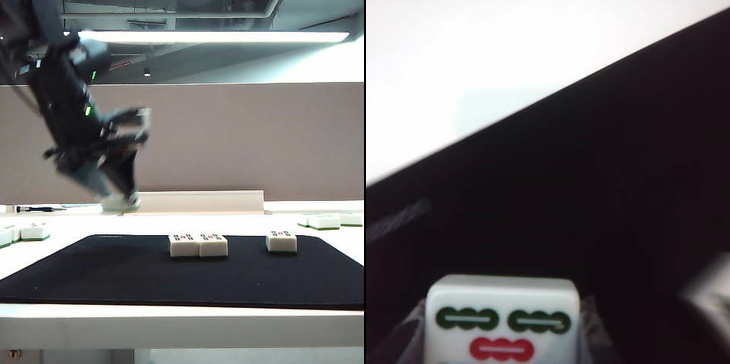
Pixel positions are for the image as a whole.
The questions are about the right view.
### Please identify which of the surface at x=459, y=107 and the tile near x=502, y=319 is nearest the camera.
tile near x=502, y=319

### Depth reading at the surface at x=553, y=277 (centimeters)? Leave out the unit.
16.4

### How far off is the surface at x=697, y=164 from whoever took this picture (centimeters)? Leave out the unit.
17.4

